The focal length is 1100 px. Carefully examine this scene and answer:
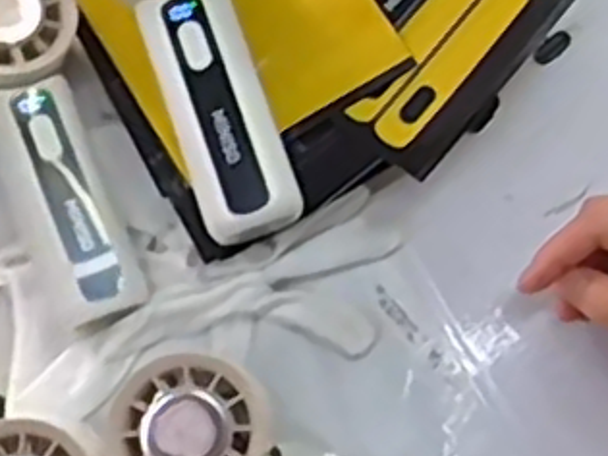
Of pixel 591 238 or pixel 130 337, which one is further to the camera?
pixel 130 337

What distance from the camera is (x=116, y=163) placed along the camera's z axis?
1.616 feet

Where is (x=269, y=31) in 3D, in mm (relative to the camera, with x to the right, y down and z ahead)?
(-15, -86, 485)

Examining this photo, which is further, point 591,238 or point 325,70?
point 325,70

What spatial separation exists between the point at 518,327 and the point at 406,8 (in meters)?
0.15

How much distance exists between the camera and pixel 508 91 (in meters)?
0.49

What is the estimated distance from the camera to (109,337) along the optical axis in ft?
1.54

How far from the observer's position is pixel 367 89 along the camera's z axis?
18.49 inches

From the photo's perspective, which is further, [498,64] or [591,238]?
[498,64]

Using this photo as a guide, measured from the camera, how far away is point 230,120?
43.4 centimetres

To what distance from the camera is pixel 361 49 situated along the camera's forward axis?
18.64 inches

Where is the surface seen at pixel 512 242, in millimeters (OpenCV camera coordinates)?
(91, 7, 479)

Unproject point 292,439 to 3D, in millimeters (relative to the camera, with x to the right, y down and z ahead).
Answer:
(-4, 87, 467)

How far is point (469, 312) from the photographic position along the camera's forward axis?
475 millimetres

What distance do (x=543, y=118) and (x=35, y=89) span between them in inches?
8.61

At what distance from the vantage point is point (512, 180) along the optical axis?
0.48 metres

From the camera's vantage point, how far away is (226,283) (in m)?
0.46

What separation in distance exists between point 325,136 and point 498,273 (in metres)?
0.10

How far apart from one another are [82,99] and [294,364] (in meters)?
0.15

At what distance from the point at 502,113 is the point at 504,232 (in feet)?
0.18

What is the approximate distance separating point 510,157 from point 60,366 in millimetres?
209
